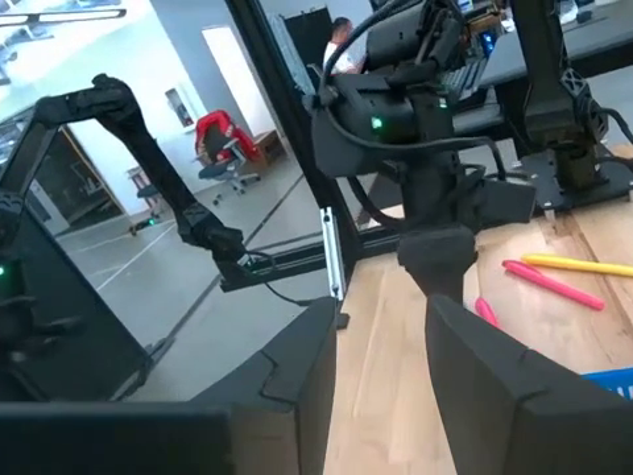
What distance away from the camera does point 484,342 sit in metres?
0.077

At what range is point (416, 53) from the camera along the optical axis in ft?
1.103

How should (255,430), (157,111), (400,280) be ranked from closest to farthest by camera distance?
(255,430) → (400,280) → (157,111)

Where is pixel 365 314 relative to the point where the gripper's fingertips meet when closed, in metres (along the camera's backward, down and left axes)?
(-0.468, 0.085, -0.050)

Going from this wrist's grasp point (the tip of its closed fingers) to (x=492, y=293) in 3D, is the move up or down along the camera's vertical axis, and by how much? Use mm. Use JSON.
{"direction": "down", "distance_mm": 48}

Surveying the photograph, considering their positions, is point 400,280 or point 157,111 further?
point 157,111

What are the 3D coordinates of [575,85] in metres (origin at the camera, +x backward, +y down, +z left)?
(-0.531, -0.197, -0.335)

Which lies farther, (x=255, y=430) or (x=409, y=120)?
(x=409, y=120)

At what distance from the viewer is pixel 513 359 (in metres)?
0.070

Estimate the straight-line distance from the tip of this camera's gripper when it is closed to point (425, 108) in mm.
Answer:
268

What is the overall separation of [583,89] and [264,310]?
207.4 centimetres

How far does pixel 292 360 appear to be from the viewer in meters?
0.069

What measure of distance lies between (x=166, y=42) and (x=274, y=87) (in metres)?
4.793

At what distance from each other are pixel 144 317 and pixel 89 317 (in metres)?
0.860

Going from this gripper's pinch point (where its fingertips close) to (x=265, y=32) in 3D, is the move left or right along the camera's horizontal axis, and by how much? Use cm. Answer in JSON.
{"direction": "left", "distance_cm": 8.4}

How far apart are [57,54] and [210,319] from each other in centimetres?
364.9

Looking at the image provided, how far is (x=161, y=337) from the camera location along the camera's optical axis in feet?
8.670

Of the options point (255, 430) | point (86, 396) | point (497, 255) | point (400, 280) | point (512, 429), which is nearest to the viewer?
point (255, 430)

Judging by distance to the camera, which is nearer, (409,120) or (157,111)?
(409,120)

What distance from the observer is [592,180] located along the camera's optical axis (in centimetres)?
57.4

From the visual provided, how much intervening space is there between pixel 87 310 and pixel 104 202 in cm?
340.0

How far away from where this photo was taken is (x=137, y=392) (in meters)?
2.211

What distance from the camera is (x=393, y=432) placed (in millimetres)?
395

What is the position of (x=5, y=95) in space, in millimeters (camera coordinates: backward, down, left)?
(-4482, -1427, 3115)

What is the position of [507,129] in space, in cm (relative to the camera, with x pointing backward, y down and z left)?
(-87.8, -22.6, -40.2)

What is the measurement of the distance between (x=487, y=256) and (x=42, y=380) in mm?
2049

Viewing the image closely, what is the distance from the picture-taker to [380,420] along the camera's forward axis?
413 millimetres
